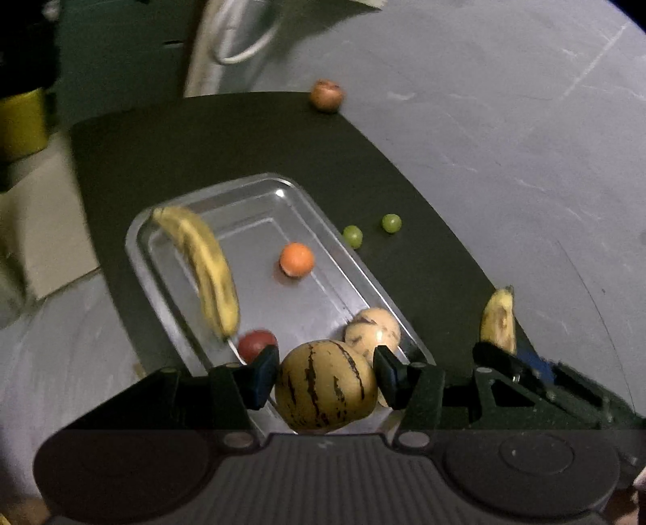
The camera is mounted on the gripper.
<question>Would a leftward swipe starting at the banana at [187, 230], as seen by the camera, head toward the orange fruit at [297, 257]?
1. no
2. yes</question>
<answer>1. no</answer>
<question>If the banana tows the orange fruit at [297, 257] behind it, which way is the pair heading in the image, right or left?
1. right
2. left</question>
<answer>2. left</answer>
